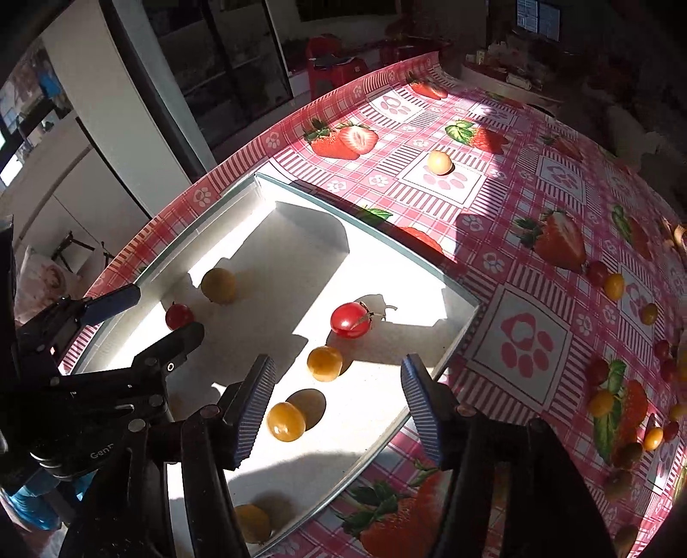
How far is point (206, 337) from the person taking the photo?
0.174m

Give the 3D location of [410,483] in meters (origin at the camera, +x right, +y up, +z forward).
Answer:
(0.042, -0.107, 0.116)

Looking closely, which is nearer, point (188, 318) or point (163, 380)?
point (163, 380)

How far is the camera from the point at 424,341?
15.3 cm

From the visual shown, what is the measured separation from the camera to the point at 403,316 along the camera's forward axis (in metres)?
0.163

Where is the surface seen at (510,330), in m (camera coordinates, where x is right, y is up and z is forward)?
(0.116, -0.025, 0.148)

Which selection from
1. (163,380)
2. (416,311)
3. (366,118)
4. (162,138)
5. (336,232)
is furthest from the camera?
(162,138)

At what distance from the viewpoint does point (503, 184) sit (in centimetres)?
21.3

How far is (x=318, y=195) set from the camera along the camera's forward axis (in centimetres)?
23.5

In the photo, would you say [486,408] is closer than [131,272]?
Yes

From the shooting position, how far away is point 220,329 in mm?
176

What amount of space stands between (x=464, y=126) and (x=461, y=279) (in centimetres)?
25.7

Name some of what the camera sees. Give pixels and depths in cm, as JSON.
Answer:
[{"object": "yellow tomato", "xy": [286, 422], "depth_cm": 12.5}, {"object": "red tomato", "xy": [350, 320], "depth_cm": 14.9}]

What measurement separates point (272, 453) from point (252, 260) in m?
0.142

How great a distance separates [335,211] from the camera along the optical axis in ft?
0.567

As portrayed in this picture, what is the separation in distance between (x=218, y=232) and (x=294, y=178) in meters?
0.096

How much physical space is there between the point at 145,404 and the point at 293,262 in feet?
0.459

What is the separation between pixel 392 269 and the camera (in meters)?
0.165
